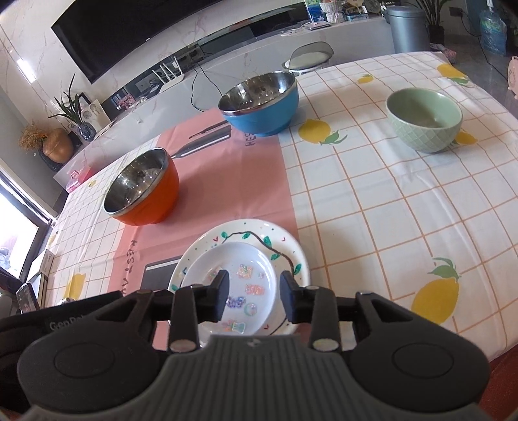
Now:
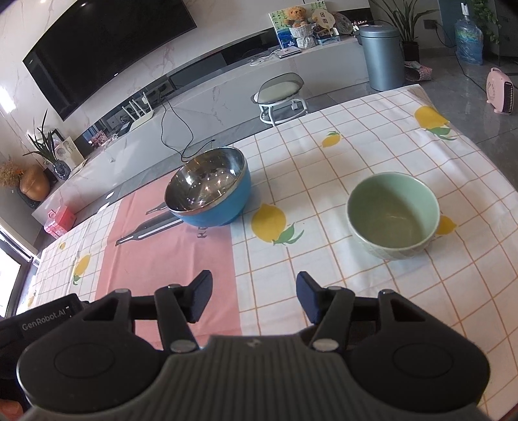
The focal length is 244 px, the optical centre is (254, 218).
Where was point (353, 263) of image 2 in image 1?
[393, 155]
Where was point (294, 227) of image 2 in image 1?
[338, 133]
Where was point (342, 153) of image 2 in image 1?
[375, 87]
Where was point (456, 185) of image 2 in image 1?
[475, 115]
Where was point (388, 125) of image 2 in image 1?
[414, 72]
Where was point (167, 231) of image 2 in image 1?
[212, 147]
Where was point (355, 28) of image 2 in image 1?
[383, 7]
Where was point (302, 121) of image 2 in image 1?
[338, 67]
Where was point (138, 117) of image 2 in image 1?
[168, 80]
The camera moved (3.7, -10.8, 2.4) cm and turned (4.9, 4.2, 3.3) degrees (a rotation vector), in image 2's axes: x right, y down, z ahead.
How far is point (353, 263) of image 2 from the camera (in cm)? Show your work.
Match in image 1: (393, 155)
Lens distortion: too large to triangulate
Depth by eye ~ 24.0 cm
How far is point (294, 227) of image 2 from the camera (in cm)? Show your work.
Match in image 1: (338, 133)
Lens distortion: too large to triangulate
Depth by eye ~ 29.9 cm
